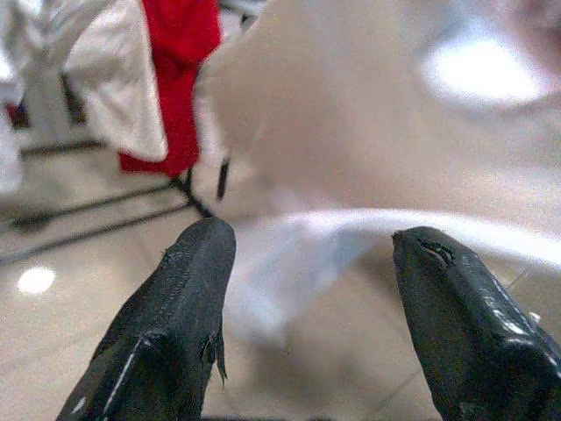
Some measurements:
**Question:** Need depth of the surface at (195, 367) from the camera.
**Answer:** The surface at (195, 367) sits about 6.6 cm away.

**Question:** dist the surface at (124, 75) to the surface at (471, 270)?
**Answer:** The distance is about 95.3 cm.

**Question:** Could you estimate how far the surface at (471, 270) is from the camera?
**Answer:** Around 6.9 cm.

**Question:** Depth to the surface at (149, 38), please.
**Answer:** About 84.5 cm.

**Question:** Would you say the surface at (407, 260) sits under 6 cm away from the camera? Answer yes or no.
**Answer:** no

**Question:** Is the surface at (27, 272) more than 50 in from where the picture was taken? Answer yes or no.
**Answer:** no

